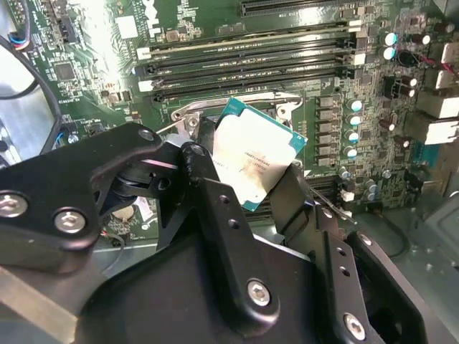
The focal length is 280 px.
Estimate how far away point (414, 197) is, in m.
0.267
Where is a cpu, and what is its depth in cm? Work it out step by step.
Position in the image: (252, 160)
Endpoints: (214, 136), (281, 176)
Apparent span = √((281 - 214)² + (176 - 136)²) = 78 px
Real span ≈ 4.1 cm
Depth = focal length · real span / apparent span = 280 · 4.1 / 78 = 14.7 cm
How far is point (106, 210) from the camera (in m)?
0.092
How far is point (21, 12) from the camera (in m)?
0.188
